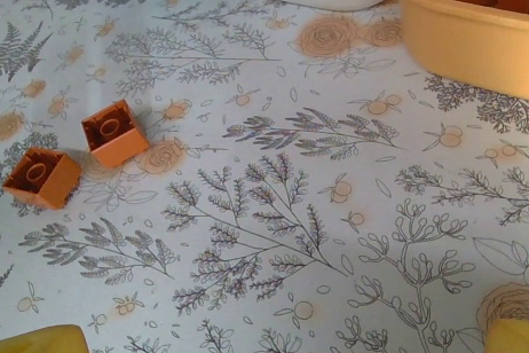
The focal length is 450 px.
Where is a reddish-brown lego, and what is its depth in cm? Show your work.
Position in the image: (45, 175)
Opposite edges: (28, 203), (60, 151)
Size in pixels = √((60 − 28)² + (203 − 151)²) = 61 px
Real size ≈ 3.7 cm
Depth = focal length × real size ÷ size in pixels = 450 × 3.7 ÷ 61 = 27.3 cm
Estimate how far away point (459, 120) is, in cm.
25.4
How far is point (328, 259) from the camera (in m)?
0.226
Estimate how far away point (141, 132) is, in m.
0.280
